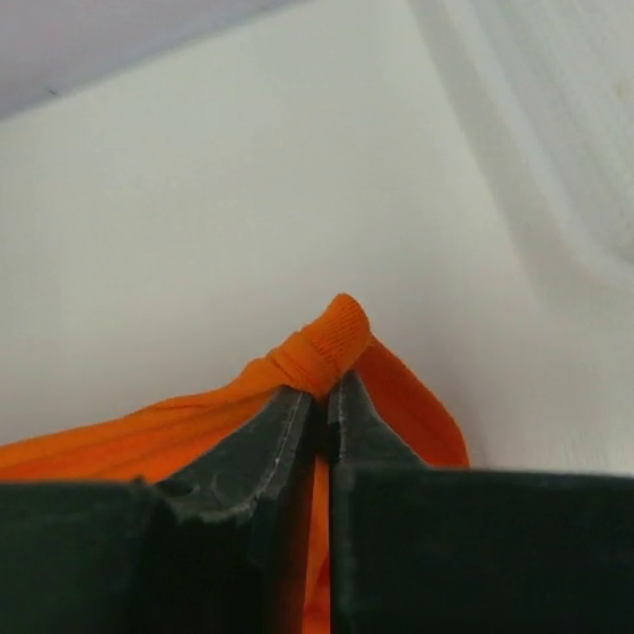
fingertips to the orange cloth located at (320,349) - 1.3 centimeters
